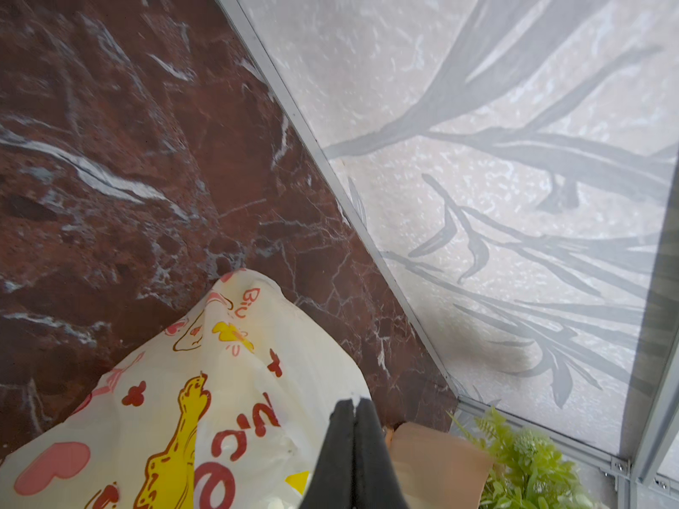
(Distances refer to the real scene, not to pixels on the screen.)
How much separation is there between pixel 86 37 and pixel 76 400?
0.871 feet

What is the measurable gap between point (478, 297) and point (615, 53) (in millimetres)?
358

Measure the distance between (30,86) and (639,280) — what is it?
58.1 cm

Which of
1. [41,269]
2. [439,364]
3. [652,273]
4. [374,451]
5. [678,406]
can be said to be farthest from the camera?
[439,364]

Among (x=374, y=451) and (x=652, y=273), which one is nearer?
(x=374, y=451)

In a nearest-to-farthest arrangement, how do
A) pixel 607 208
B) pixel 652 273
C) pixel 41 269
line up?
pixel 41 269
pixel 607 208
pixel 652 273

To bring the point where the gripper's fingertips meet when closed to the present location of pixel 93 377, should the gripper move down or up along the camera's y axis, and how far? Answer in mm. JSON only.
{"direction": "down", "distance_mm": 44}

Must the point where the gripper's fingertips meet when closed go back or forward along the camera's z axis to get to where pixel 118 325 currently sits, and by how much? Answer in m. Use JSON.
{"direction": "forward", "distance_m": 0.158}

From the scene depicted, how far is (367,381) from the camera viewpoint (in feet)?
1.648

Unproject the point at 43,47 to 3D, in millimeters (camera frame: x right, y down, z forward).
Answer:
(-210, -138, 214)

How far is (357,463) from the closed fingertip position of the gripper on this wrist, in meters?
0.026

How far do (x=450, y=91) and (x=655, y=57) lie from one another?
0.469 feet

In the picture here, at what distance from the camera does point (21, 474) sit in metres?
0.175

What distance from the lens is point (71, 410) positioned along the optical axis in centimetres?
23.7

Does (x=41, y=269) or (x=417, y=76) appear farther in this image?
(x=417, y=76)

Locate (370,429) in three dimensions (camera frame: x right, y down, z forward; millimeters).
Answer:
(9, 45, 78)

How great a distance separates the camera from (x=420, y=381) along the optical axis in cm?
64.1

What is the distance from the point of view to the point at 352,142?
1.265ft

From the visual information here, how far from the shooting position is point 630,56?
0.627 ft

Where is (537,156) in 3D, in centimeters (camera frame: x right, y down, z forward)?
(19.7, -9.1, 27.2)

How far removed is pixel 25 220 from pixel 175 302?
11.5 cm

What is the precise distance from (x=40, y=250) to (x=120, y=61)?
153 millimetres

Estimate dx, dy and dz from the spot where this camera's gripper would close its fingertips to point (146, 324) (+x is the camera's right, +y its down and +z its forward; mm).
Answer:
(-178, 9, 172)

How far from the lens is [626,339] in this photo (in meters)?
0.374

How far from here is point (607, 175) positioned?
0.251 meters

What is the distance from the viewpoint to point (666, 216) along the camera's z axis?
0.247 meters

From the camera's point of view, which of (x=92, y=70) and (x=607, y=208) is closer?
(x=92, y=70)
